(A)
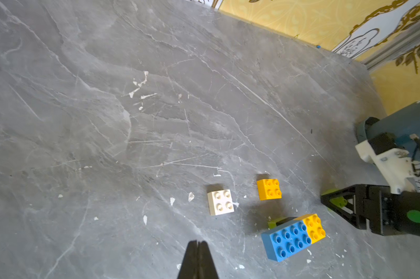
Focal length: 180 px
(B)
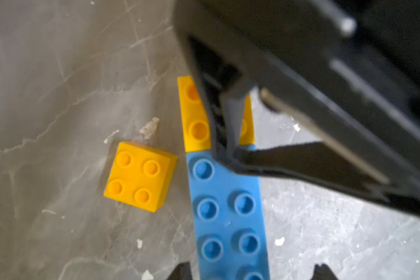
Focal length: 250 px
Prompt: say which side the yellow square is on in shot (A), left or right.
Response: right

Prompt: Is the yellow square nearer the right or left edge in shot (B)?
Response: left

